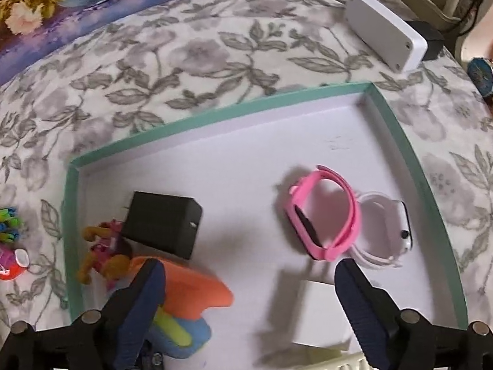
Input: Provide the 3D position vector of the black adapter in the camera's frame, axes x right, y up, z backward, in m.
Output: (-0.058, -0.022, -0.179)
